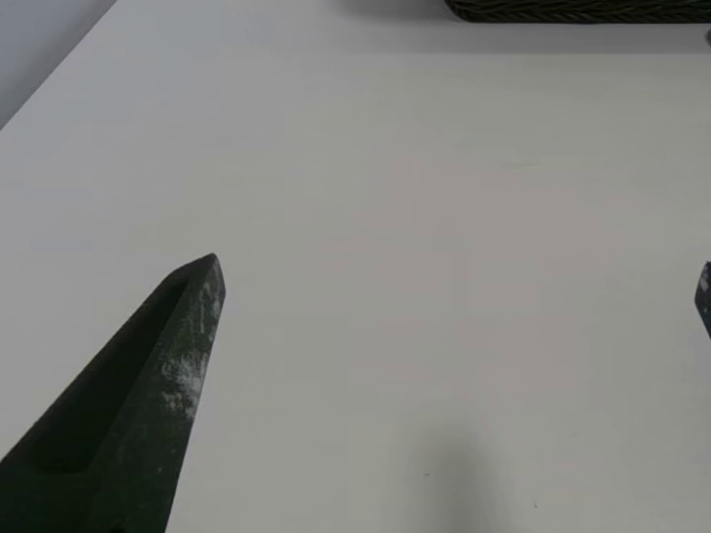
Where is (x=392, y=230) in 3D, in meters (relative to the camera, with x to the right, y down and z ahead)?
(0.017, -0.015, 0.280)

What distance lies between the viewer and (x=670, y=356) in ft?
0.709

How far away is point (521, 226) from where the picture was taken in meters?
0.276

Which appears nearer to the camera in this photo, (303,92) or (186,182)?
(186,182)

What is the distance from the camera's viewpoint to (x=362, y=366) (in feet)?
0.736

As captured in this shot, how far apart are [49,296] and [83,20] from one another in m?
0.295

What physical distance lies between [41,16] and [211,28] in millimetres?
104

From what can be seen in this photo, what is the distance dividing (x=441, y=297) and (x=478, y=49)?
228 millimetres

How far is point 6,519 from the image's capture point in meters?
0.070

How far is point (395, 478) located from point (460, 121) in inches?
8.43

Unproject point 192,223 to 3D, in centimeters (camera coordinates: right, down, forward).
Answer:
(-7.1, -1.9, 29.3)

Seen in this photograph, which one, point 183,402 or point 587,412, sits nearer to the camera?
point 183,402

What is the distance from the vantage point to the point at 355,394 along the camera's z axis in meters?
0.216

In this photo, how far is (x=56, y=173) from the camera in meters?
0.331

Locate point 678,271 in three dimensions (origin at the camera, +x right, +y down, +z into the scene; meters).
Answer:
(0.130, 0.002, 0.247)

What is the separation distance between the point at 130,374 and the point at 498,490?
0.427 ft

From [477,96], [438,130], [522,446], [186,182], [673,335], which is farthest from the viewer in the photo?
[477,96]

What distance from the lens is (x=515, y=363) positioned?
0.720 ft

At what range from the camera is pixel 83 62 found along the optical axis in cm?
42.8

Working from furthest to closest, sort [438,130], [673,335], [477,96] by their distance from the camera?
[477,96]
[438,130]
[673,335]

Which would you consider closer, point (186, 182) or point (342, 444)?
point (342, 444)

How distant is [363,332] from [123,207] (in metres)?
0.139

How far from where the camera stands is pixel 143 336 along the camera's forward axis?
0.098 metres
